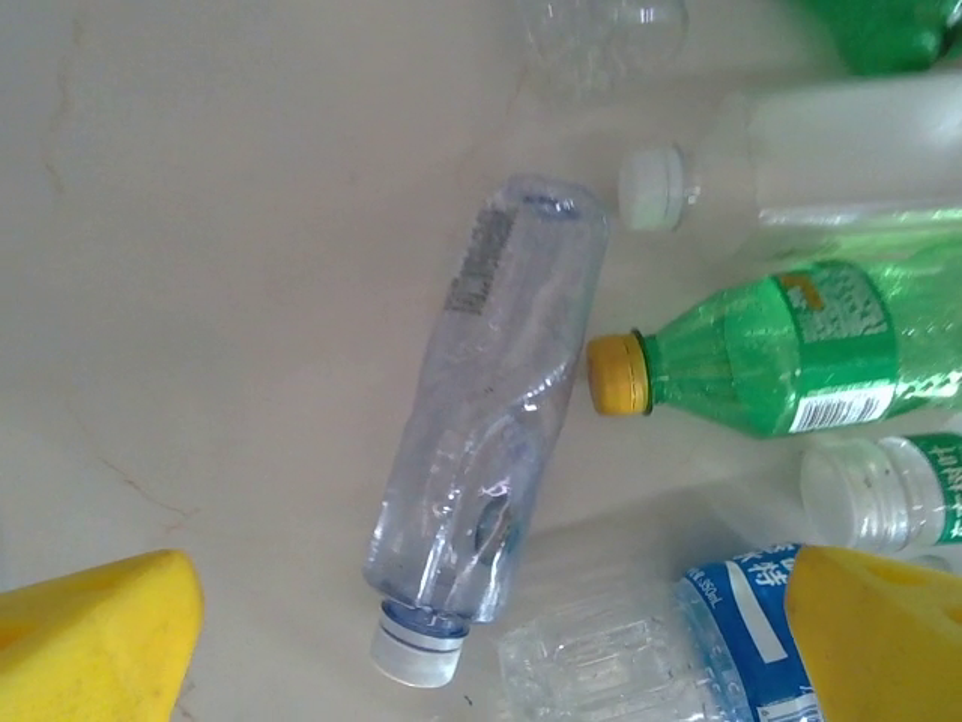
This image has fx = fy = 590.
Input: To protect a centred gripper from the green bottle at 782,355, on which side should a bumper pad go, left or right?
A) left B) right
Output: B) right
Input: In a NumPy image array indexed as img[row, col] with row 0 at the top, is the row index of the blue-labelled bottle at 722,641 larger than that of the green bottle at 782,355?
A) yes B) no
Output: A) yes
Input: Using screen coordinates where y increases downward, is the dy needed to move a cursor from the green bottle at 782,355 to the blue-labelled bottle at 722,641 positive or negative?
A) negative B) positive
Output: B) positive
